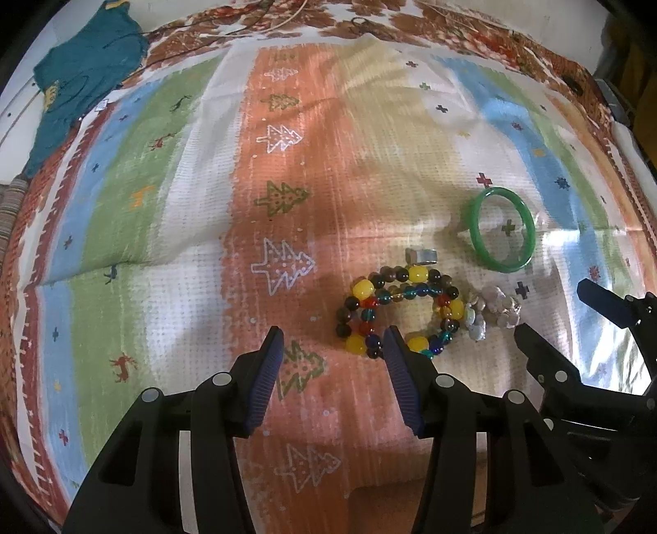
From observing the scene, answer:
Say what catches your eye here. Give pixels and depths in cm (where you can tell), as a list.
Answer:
- green bangle [501,228]
- small silver ring [420,255]
- patterned cloth [164,214]: 17.8 cm
- teal garment [82,78]
- pale shell bracelet [492,309]
- multicoloured beaded bracelet [398,311]

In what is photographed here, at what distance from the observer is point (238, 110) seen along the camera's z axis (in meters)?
0.223

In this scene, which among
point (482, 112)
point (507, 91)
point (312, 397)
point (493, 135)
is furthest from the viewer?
point (507, 91)

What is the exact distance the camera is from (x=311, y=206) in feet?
0.617

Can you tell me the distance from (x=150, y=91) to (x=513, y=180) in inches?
21.67

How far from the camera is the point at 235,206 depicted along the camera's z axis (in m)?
0.187

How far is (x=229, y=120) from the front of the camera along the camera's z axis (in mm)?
217

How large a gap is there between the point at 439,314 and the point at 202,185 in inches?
8.58

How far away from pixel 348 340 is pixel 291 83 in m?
0.292

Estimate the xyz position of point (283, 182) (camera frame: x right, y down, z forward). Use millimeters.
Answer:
(-41, -73, 196)

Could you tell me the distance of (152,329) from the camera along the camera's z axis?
0.143 meters

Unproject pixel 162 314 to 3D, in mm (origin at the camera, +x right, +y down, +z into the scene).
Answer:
(-120, 31, 147)

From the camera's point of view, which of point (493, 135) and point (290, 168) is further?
point (493, 135)

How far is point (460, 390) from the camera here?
0.229ft

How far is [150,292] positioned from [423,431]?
7.22 inches

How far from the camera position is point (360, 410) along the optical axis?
0.141m

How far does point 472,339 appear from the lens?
151 millimetres

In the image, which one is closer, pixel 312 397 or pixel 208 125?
pixel 312 397
